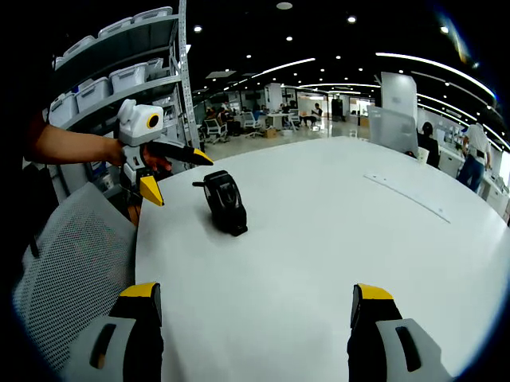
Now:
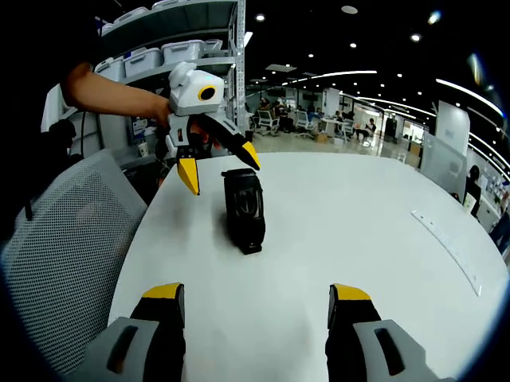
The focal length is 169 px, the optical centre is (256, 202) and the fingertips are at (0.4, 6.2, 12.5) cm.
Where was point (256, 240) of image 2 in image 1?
[241, 223]
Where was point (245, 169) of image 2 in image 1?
[218, 171]
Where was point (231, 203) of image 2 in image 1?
[214, 198]
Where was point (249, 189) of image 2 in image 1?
[227, 183]
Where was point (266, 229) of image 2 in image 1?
[247, 213]
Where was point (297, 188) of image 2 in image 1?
[261, 180]
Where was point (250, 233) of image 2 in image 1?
[234, 219]
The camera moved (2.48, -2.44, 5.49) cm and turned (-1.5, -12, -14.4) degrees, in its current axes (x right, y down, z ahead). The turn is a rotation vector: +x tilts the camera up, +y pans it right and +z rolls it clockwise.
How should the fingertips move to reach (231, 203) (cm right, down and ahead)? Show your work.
Match in image 1: (214, 198)
Lens distortion: small
Without the rotation = (214, 198) rotated by (1.5, 12, 14.4) degrees = (253, 188)
Disparity in x = 253 - 231 = 22 px
Pixels from centre = 253 - 256 = -3 px
Depth = (focal length * move right - pixels from centre * move ahead) / disparity = (169 * 2.48 - (-3) * 5.49) / 22 = (419.12 - (-16.47)) / 22 = 435.59 / 22 = 19.8 cm
Right of the camera = (x - centre x) * depth / focal length = (231 - 256) * 19.8 / 169 = -2.9 cm
Down from the camera = (y - centre y) * depth / focal length = (203 - 202) * 19.8 / 169 = 0.1 cm
From the fingertips = (right, down, depth) - fingertips = (-2.9, 0.1, 19.8) - (0.4, 6.2, 12.5) = (-3.3, -6.1, 7.3) cm
Between the fingers? no
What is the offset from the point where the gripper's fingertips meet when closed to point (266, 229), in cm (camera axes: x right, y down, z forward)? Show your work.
Match in image 1: (247, 213)
Lens distortion: small
Without the rotation = (247, 213) rotated by (1.5, 12, 14.4) degrees = (280, 211)
Disparity in y = 211 - 229 = -18 px
Pixels from centre = 211 - 202 = 9 px
Depth = (focal length * move down - pixels from centre * move ahead) / disparity = (169 * (-2.44) - 9 * 5.49) / (-18) = (-412.36 - 49.41) / (-18) = -461.77 / (-18) = 25.7 cm
Right of the camera = (x - centre x) * depth / focal length = (266 - 256) * 25.7 / 169 = 1.5 cm
Down from the camera = (y - centre y) * depth / focal length = (229 - 202) * 25.7 / 169 = 4.1 cm
From the fingertips = (right, down, depth) - fingertips = (1.5, 4.1, 25.7) - (0.4, 6.2, 12.5) = (1.1, -2.1, 13.2) cm
Between the fingers? no
